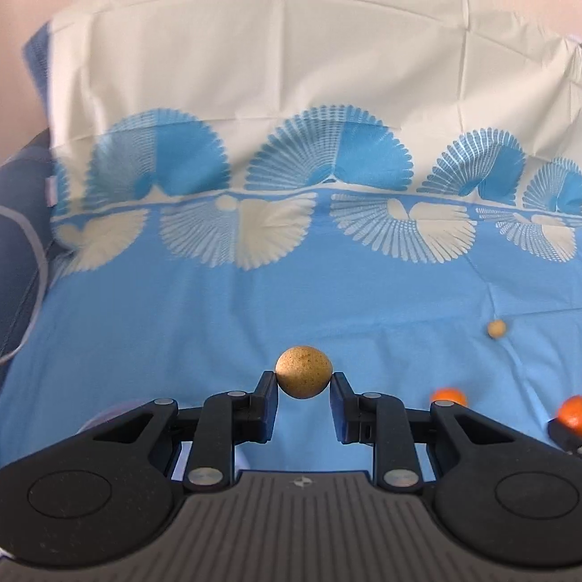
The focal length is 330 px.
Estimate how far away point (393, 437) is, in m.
0.076
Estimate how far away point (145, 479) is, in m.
0.055
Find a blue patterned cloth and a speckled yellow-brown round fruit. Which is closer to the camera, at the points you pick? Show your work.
Blue patterned cloth: at (186, 281), depth ≈ 40.8 cm
Speckled yellow-brown round fruit: at (303, 370), depth ≈ 13.1 cm
Comparison: 13.1 < 40.8
Closer: speckled yellow-brown round fruit
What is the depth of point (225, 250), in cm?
43.9
